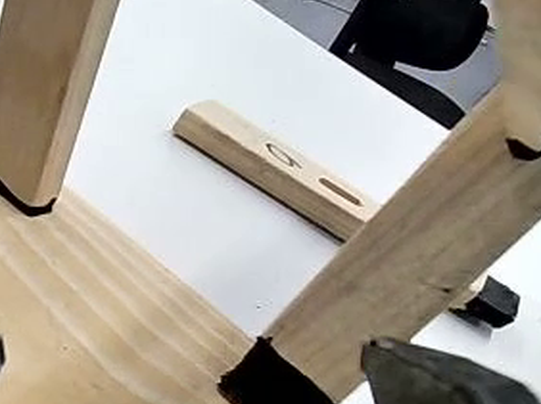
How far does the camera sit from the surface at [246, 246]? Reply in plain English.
Around 33.5 cm.

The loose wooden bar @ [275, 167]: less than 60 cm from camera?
yes

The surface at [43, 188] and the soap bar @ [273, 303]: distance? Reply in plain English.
I don't see the soap bar anywhere in the frame.

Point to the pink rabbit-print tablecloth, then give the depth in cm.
I can't find the pink rabbit-print tablecloth in this picture.

